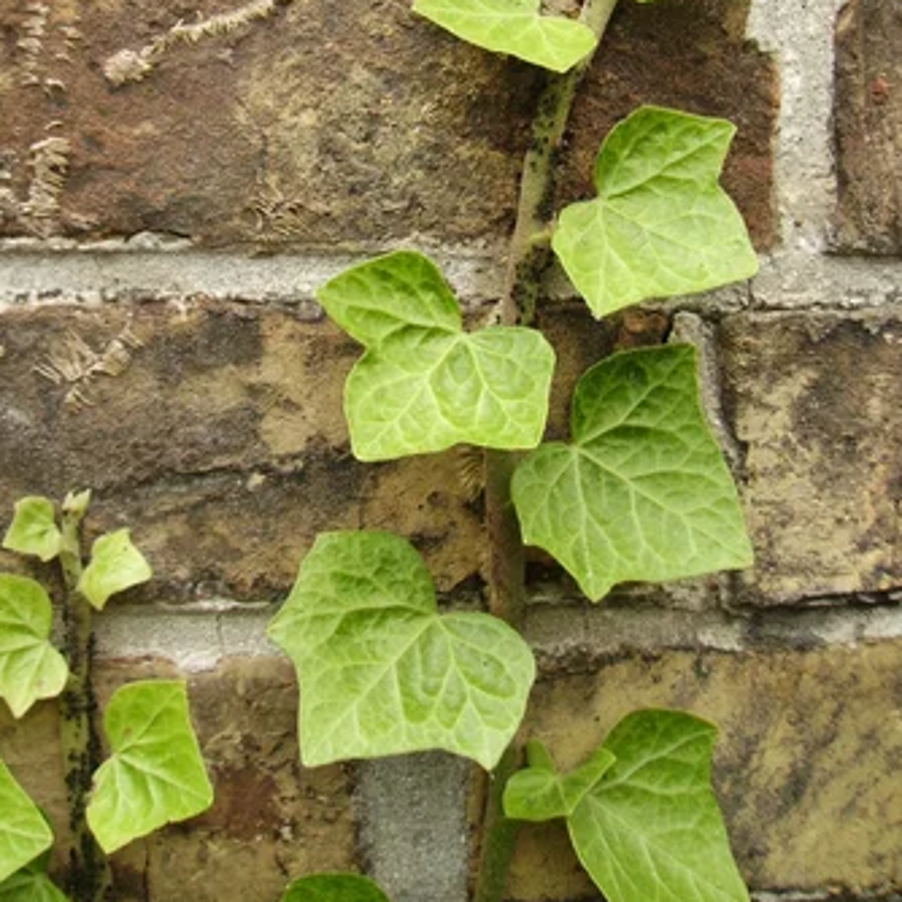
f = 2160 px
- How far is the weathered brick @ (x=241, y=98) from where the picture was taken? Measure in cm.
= 55
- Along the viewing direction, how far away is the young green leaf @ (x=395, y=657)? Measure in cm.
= 54
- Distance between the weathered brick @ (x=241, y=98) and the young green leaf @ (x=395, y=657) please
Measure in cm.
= 15
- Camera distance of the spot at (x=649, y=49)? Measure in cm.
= 57
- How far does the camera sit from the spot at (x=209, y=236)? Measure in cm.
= 55
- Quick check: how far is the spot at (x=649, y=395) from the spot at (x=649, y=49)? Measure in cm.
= 9
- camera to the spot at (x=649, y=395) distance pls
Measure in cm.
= 55
